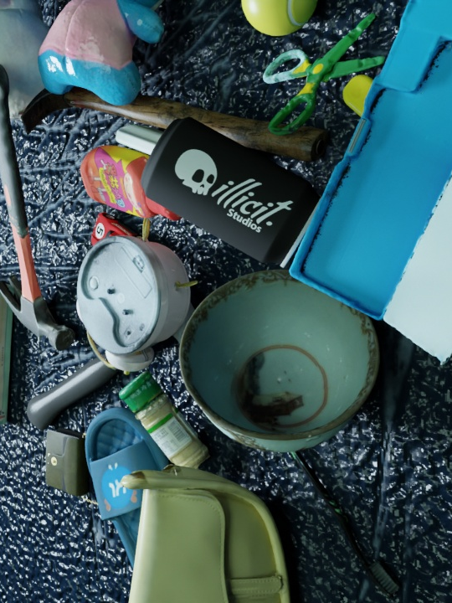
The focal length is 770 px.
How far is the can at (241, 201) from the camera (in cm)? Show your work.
Endpoints: (155, 146), (302, 229)
Real size ≈ 14.8 cm
Apparent size = √((302 - 155)² + (229 - 146)²) = 169 px
Distance from the camera = focal length · real size / apparent size = 770 · 14.8 / 169 = 67.4 cm
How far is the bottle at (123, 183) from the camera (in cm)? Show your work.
Endpoints: (83, 184), (179, 216)
Real size ≈ 10.6 cm
Apparent size = √((179 - 83)² + (216 - 184)²) = 101 px
Distance from the camera = focal length · real size / apparent size = 770 · 10.6 / 101 = 80.8 cm
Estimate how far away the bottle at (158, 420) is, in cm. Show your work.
Endpoints: (131, 381), (198, 466)
Real size ≈ 11.2 cm
Apparent size = √((198 - 131)² + (466 - 381)²) = 108 px
Distance from the camera = focal length · real size / apparent size = 770 · 11.2 / 108 = 79.9 cm
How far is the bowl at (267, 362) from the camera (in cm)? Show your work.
Endpoints: (178, 360), (379, 360)
Real size ≈ 17.3 cm
Apparent size = 379 - 178 = 201 px
Distance from the camera = focal length · real size / apparent size = 770 · 17.3 / 201 = 66.3 cm
